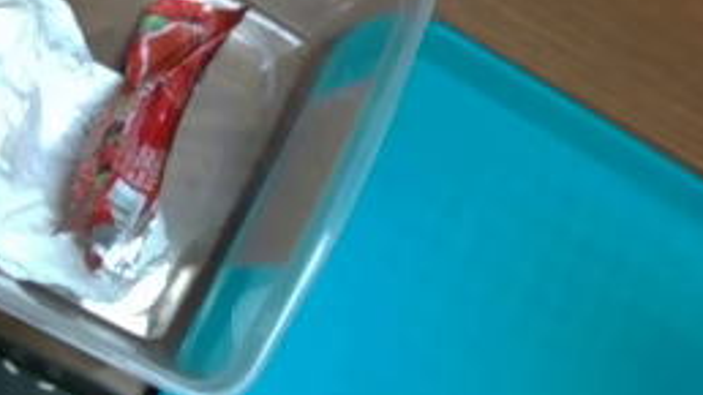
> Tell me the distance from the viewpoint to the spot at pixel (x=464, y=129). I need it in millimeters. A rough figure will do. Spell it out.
Four hundred forty-nine millimetres
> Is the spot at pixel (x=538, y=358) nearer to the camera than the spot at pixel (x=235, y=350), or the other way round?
The spot at pixel (x=235, y=350)
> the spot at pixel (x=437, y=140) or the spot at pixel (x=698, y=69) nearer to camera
The spot at pixel (x=437, y=140)
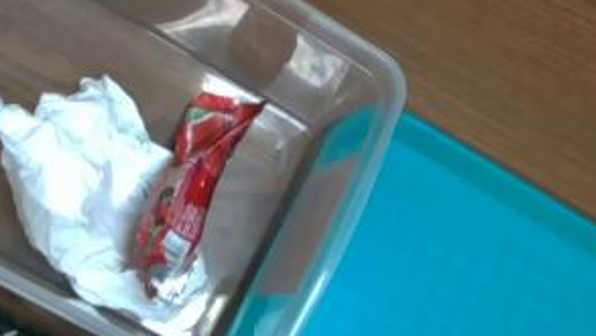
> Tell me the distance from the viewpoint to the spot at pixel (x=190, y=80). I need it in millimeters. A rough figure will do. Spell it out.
Four hundred six millimetres
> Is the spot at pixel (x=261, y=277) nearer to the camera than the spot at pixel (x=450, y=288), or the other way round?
The spot at pixel (x=261, y=277)
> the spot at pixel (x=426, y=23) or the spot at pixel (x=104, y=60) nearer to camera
The spot at pixel (x=104, y=60)
